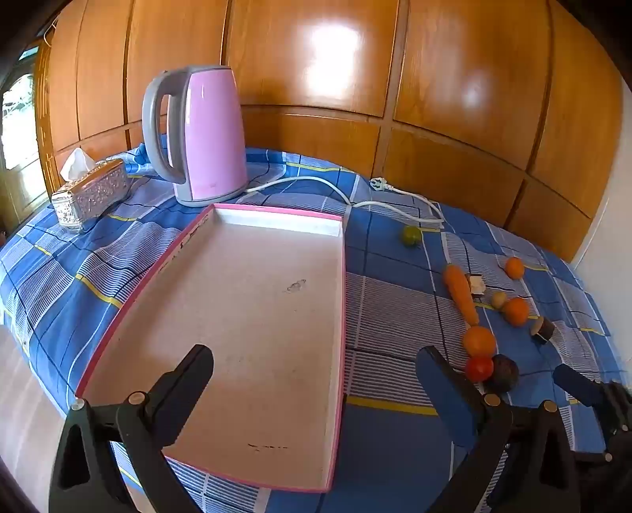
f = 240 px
Prompt: Which one is farther, camera-wise: the pink kettle at (205, 133) or point (313, 84)?
Response: Point (313, 84).

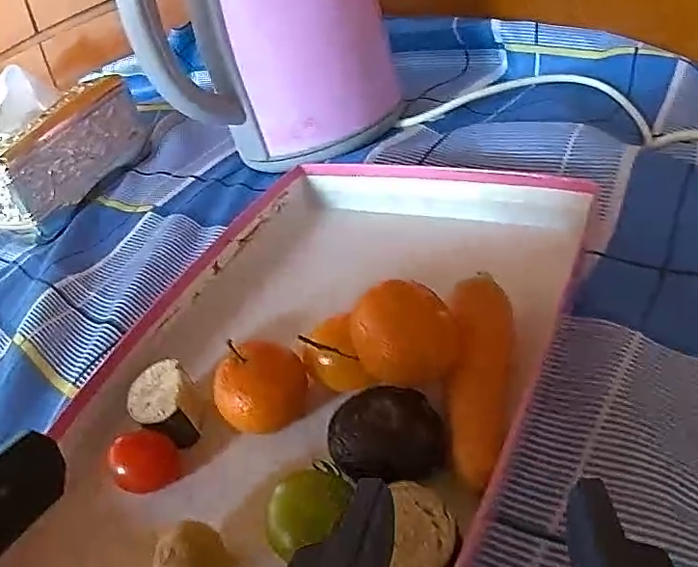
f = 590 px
Prompt: Which one is farther, camera-wise: point (409, 81) or the tray at (261, 231)?
Response: Point (409, 81).

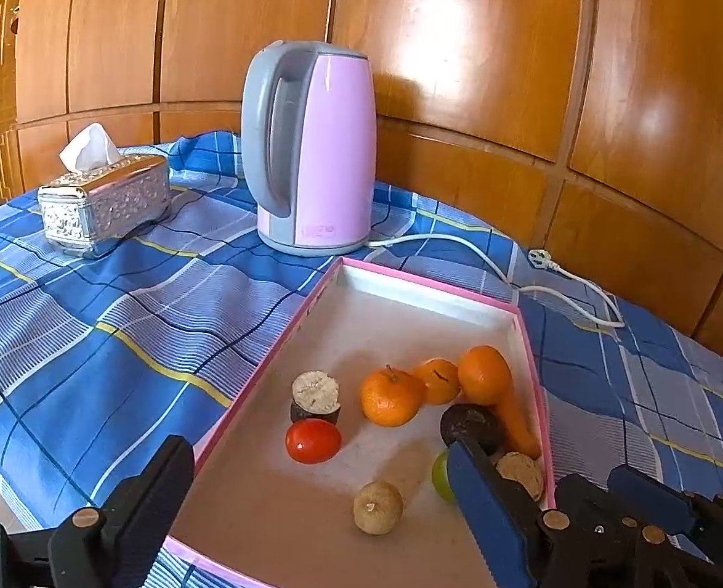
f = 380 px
Prompt: Which one is farther, camera-wise: the pale round fruit at (379, 508) or the red tomato at (314, 441)?
Response: The red tomato.

